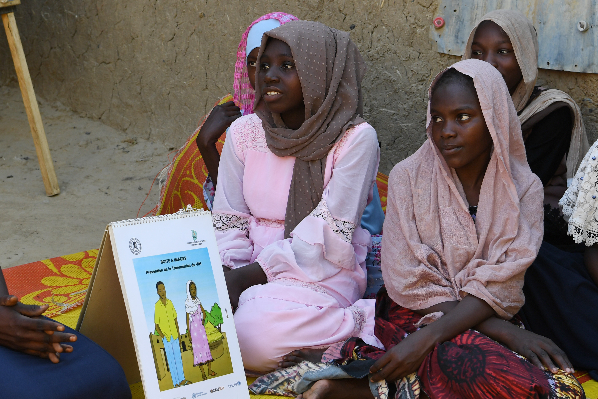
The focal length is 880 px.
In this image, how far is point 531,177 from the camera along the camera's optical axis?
3109mm

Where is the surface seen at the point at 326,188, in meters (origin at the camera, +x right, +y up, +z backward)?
(0.11, 0.04, -3.35)

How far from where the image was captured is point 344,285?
3.31 meters

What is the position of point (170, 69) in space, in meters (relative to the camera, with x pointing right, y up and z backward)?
(-0.90, 0.90, -6.05)

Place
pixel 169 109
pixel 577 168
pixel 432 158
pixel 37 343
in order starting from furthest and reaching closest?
pixel 169 109 > pixel 577 168 > pixel 432 158 > pixel 37 343

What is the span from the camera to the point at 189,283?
283 cm

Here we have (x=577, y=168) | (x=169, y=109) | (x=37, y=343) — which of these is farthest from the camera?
(x=169, y=109)

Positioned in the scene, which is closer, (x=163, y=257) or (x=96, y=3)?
(x=163, y=257)

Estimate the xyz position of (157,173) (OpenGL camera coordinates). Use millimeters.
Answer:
(-995, 185, -6131)

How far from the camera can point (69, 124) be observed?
6.88 metres

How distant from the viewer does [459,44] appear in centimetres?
428

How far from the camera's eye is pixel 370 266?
3.74m

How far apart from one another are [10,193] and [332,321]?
355cm

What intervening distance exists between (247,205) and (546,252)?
120 cm

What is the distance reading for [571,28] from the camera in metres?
3.85

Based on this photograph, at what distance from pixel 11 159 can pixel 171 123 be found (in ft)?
4.37

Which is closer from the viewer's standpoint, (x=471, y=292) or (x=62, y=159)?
(x=471, y=292)

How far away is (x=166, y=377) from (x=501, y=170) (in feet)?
4.32

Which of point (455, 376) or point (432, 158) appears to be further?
point (432, 158)

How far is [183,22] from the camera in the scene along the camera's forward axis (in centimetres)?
584

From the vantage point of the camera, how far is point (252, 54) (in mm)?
4270

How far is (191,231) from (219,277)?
18 cm

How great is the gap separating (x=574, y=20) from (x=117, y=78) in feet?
12.2
